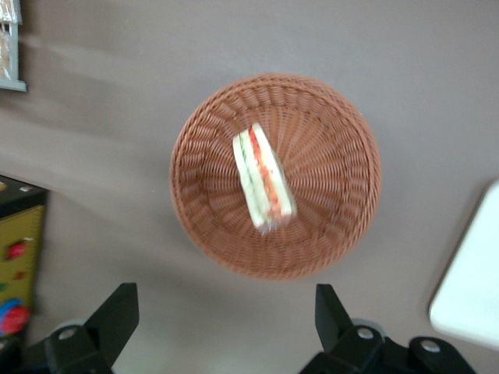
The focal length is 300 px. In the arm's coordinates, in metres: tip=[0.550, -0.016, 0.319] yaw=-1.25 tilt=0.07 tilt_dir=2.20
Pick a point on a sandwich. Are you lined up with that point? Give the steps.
Sandwich: pixel (263, 178)
Spot straight below the gripper: (251, 201)
Error right in the picture ≈ 0.014 m
Error up in the picture ≈ 0.026 m
Picture right, in the arm's axes = (cos(yaw), sin(yaw)) = (cos(-1.25), sin(-1.25)) = (0.315, -0.949)
Picture up, in the arm's axes = (-sin(yaw), cos(yaw)) = (0.949, 0.315)
Move = error right × picture right + error up × picture up = 0.014 × (0.315, -0.949) + 0.026 × (0.949, 0.315) = (0.029, -0.005) m
New position = tip + move = (0.550, -0.016) + (0.029, -0.005) = (0.579, -0.021) m
Distance to move = √(0.029² + (-0.005)²) = 0.029 m
Lined up (within 0.02 m)? 0.029 ≥ 0.02, so no
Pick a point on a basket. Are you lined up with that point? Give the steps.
Basket: pixel (336, 139)
Spot straight below the gripper: (251, 201)
Error right in the picture ≈ 0.120 m
Error up in the picture ≈ 0.072 m
Picture right, in the arm's axes = (cos(yaw), sin(yaw)) = (cos(-1.25), sin(-1.25)) = (0.315, -0.949)
Picture up, in the arm's axes = (-sin(yaw), cos(yaw)) = (0.949, 0.315)
Move = error right × picture right + error up × picture up = 0.120 × (0.315, -0.949) + 0.072 × (0.949, 0.315) = (0.106, -0.091) m
New position = tip + move = (0.550, -0.016) + (0.106, -0.091) = (0.656, -0.107) m
Distance to move = √(0.106² + (-0.091)²) = 0.140 m
Lined up (within 0.02 m)? 0.140 ≥ 0.02, so no
